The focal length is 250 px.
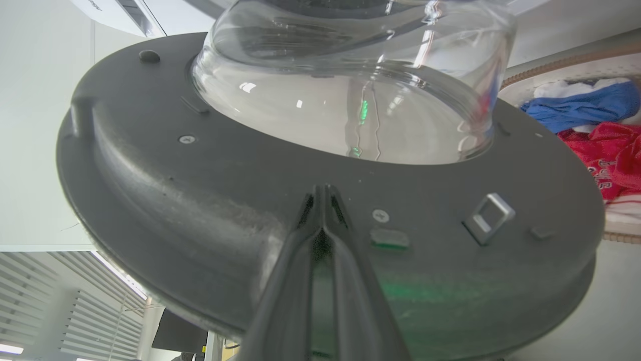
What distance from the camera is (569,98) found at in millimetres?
382

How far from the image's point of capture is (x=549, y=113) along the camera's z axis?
40.6 centimetres

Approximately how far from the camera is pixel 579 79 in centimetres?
36.5

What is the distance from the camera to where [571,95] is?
378 mm

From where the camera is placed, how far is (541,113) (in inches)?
16.57

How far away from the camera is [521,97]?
43.0 centimetres

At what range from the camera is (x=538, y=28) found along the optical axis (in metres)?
0.323
